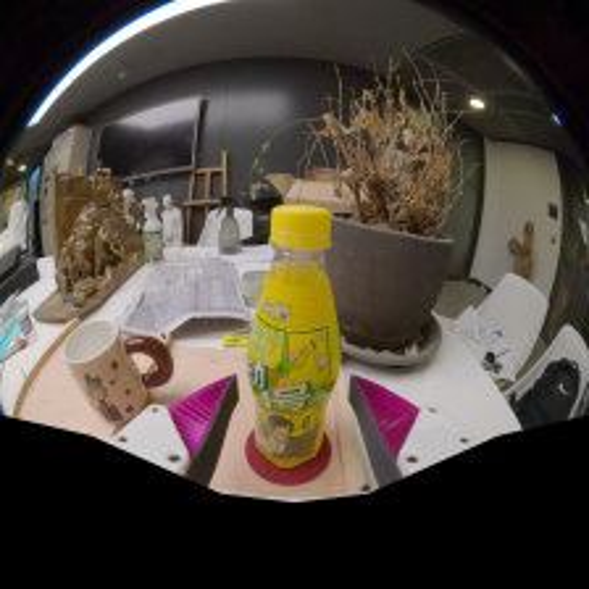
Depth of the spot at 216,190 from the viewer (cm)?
212 centimeters
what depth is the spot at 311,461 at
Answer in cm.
19 centimeters
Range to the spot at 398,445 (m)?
0.07 meters
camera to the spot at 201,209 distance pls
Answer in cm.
218 centimeters
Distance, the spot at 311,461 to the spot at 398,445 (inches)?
6 inches
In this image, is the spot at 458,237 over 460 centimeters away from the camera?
No
